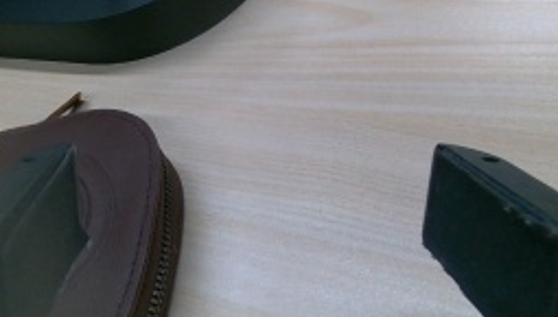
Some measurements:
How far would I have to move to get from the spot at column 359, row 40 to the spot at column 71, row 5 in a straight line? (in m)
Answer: about 0.171 m
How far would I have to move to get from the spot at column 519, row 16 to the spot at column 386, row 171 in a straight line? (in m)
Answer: about 0.085 m
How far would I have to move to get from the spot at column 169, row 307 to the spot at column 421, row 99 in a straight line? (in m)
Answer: about 0.118 m
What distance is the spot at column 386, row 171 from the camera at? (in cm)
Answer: about 17.2 cm
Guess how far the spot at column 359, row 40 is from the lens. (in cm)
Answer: about 20.6 cm
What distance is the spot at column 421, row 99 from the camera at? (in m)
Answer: about 0.185 m
